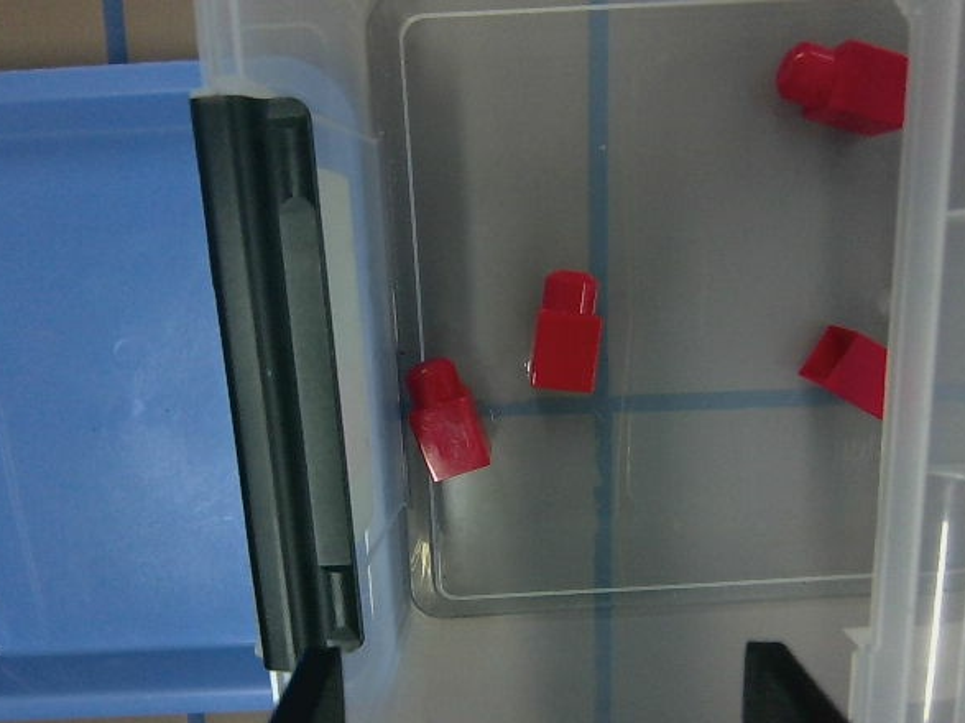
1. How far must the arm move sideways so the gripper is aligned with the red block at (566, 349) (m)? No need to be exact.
0.03 to the right
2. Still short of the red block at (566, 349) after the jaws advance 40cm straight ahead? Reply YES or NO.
NO.
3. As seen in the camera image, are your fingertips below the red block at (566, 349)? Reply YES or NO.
YES.
